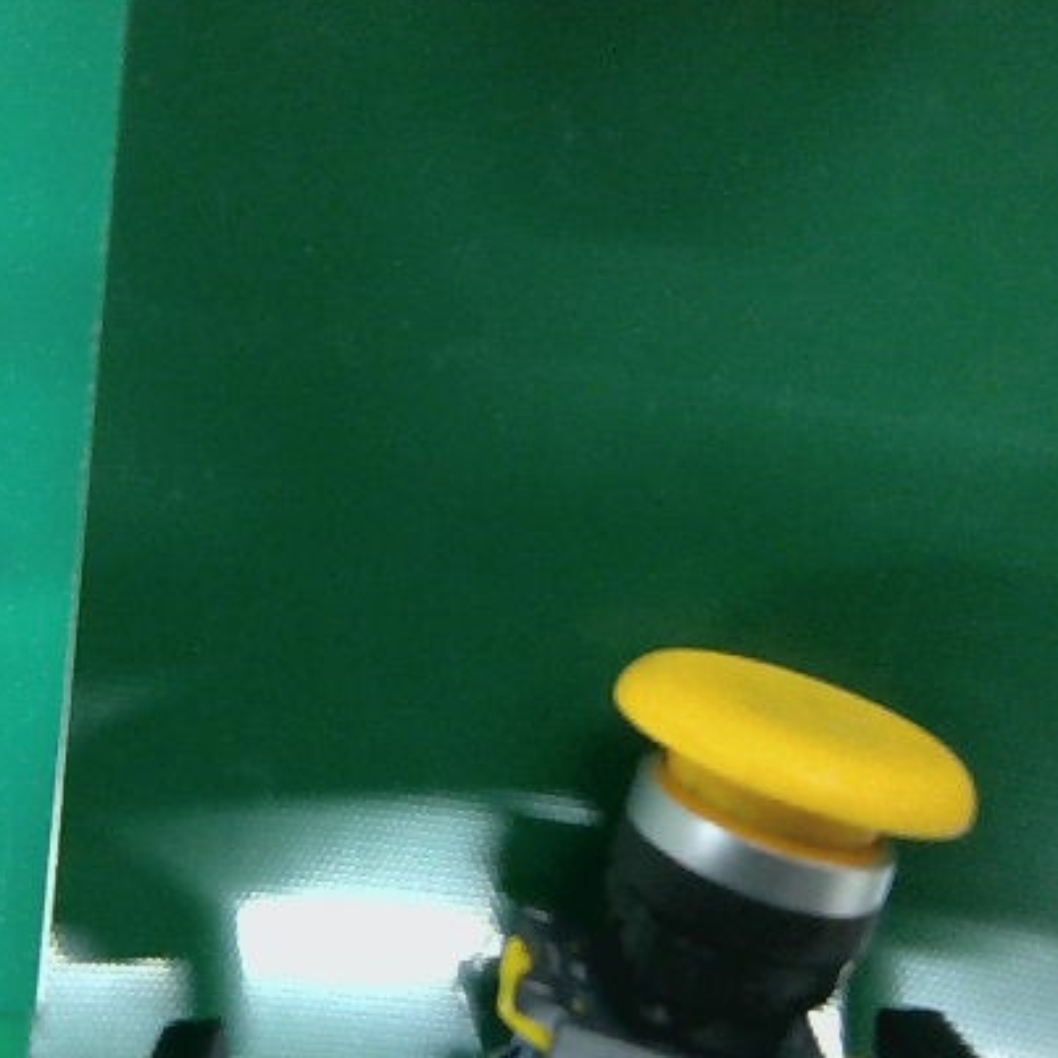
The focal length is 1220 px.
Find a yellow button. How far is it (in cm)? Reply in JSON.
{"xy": [775, 748], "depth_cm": 12.6}
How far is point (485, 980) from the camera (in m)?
0.151
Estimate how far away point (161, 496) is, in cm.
14.4
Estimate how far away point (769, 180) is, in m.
0.135
